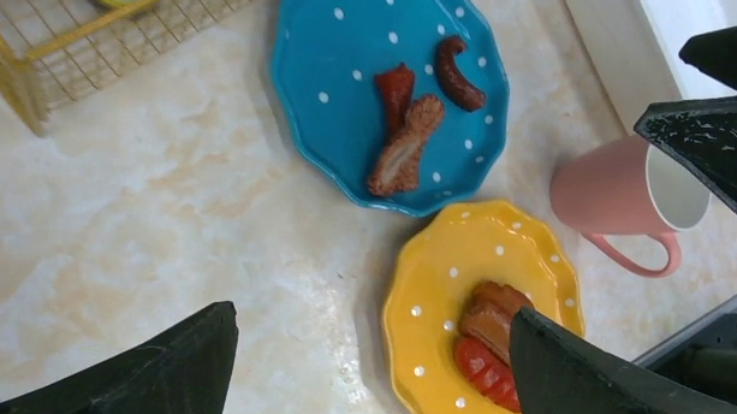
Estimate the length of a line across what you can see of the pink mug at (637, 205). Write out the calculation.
Actual size ≈ 10.2 cm
Endpoints: (574, 159), (676, 233)
Size in the image = √((676 - 574)² + (233 - 159)²) = 126 px
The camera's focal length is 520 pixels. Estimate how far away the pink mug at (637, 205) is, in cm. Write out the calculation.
Depth = focal length × actual size / size in the image = 520 × 10.2 / 126 = 42.1 cm
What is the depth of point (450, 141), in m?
0.410
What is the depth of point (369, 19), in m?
0.382
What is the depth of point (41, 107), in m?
0.244
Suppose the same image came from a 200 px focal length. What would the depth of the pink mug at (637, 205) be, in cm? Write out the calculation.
Depth = focal length × actual size / size in the image = 200 × 10.2 / 126 = 16.2 cm
